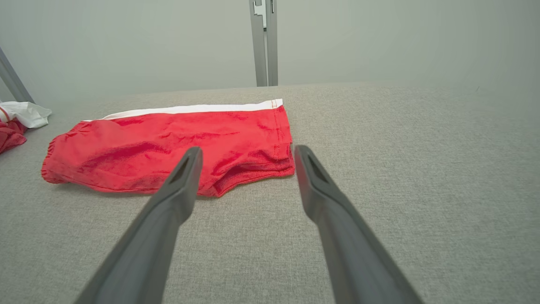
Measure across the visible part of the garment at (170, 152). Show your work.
Actual size ≈ 29.6 cm
Endpoints: (42, 162), (291, 144)
Apparent size = √((291 − 42)² + (162 − 144)²) = 250 px
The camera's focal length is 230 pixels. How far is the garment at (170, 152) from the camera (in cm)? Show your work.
Distance from the camera = focal length × actual size / apparent size = 230 × 29.6 / 250 = 27.2 cm
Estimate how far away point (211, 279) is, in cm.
19.4
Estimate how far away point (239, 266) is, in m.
0.198
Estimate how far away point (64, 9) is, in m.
0.749
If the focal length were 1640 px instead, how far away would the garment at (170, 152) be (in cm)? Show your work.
Distance from the camera = focal length × actual size / apparent size = 1640 × 29.6 / 250 = 194.2 cm
